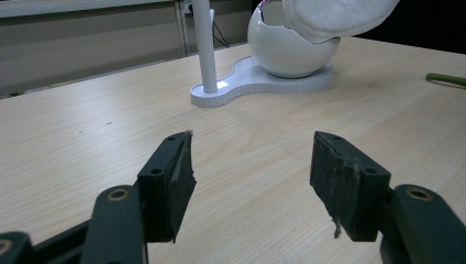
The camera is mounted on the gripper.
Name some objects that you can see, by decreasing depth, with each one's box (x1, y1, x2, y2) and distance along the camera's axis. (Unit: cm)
- gray stand: [191, 56, 333, 108], 37.3 cm
- green plant stem: [426, 73, 466, 87], 35.8 cm
- white round ceramic pot: [247, 0, 341, 78], 31.6 cm
- white plush object: [282, 0, 399, 43], 30.7 cm

